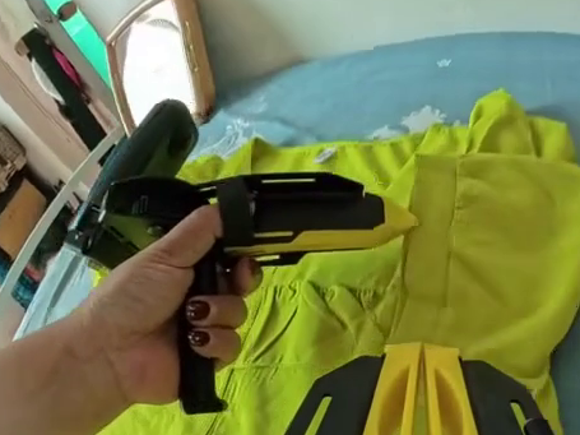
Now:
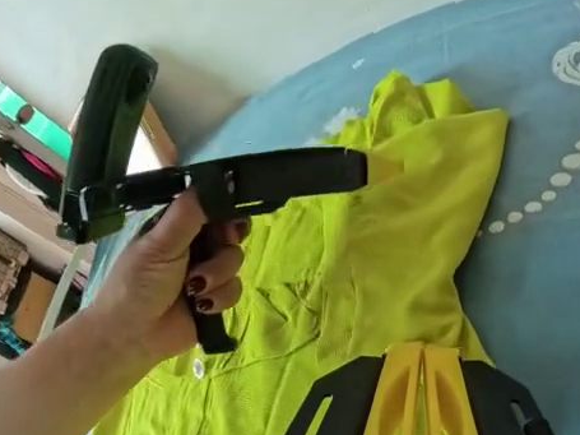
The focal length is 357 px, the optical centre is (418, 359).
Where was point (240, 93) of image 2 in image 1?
[301, 52]
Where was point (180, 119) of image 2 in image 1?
[227, 59]
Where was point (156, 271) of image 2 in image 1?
moved
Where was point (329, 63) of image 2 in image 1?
[409, 51]
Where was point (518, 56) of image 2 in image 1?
out of view
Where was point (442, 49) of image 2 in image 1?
[542, 80]
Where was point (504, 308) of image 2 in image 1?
out of view
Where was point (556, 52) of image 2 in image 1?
out of view
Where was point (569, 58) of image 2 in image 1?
out of view
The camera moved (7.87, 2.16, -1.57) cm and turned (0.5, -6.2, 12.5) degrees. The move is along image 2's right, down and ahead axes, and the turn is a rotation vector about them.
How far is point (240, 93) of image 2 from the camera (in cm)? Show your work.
Same point in image 1: (301, 52)
Lens distortion: too large to triangulate
Depth by eye ≈ 59.3 cm
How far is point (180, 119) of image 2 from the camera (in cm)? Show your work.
Same point in image 1: (227, 59)
Lens distortion: too large to triangulate
Depth by eye ≈ 64.0 cm
